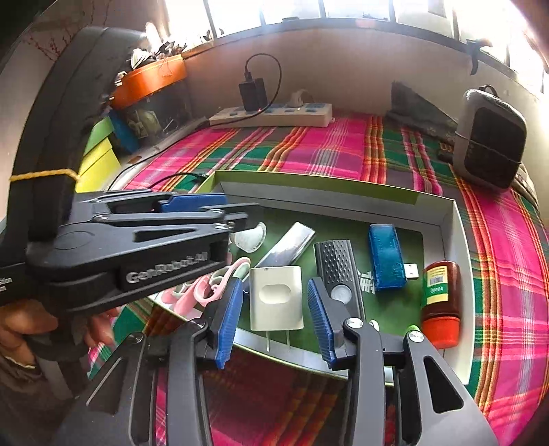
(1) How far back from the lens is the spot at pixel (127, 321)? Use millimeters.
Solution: 153 millimeters
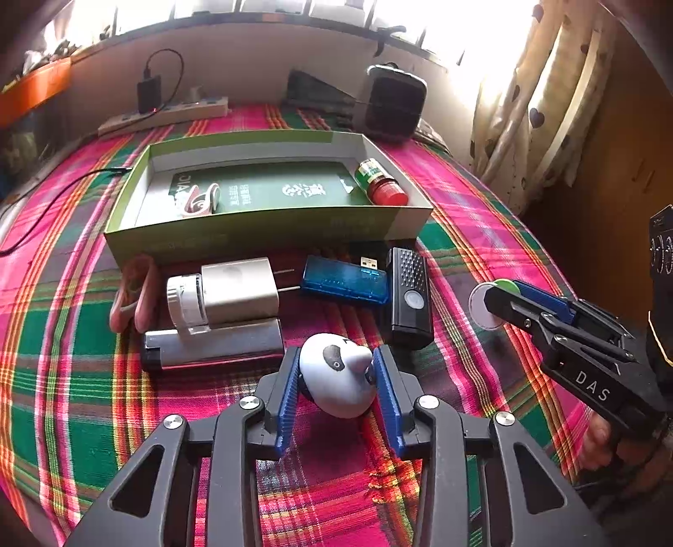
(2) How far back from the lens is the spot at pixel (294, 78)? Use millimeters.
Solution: 407 millimeters
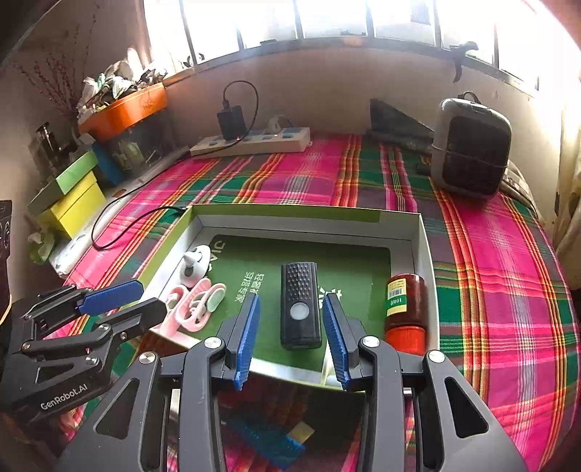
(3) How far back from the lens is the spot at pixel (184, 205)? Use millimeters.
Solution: 313 millimeters
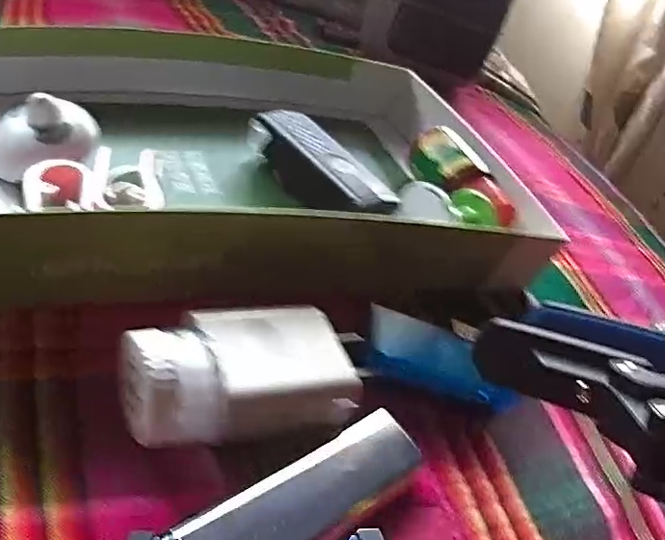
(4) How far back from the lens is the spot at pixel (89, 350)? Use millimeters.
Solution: 154 millimeters
